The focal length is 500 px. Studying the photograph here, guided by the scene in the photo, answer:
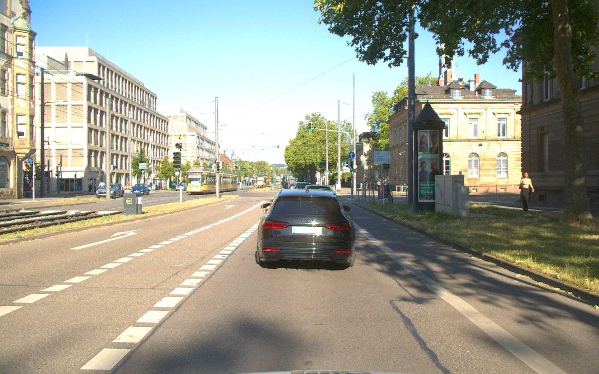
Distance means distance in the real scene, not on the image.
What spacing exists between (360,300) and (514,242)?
7187mm

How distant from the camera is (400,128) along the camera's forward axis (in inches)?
2683

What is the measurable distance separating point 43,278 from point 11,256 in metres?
2.93

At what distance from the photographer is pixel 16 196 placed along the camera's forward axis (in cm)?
4705

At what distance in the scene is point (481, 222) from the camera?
55.5 ft

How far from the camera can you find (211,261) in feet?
32.5

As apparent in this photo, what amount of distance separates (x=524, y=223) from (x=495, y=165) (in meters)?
46.0

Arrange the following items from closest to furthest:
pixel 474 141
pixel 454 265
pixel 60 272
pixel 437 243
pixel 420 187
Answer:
pixel 60 272, pixel 454 265, pixel 437 243, pixel 420 187, pixel 474 141

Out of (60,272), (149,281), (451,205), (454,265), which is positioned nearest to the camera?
(149,281)

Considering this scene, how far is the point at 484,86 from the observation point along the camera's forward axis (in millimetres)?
58959

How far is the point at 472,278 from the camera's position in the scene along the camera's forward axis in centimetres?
853

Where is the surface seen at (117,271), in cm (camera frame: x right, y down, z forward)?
(-320, 143, 859)

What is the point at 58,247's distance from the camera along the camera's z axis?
11.6 m

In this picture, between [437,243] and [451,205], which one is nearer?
[437,243]

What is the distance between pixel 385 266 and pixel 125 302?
17.0 ft

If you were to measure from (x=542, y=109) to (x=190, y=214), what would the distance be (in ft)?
66.7

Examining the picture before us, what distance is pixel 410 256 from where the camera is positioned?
440 inches

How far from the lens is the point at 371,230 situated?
17356mm

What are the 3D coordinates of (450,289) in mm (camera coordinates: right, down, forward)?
(2217, 1532, 7671)

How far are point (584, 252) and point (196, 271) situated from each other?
7.56 meters

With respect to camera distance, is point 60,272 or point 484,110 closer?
point 60,272

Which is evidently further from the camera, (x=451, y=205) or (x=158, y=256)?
(x=451, y=205)

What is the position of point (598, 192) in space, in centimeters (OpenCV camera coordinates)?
(1366, 36, 2337)
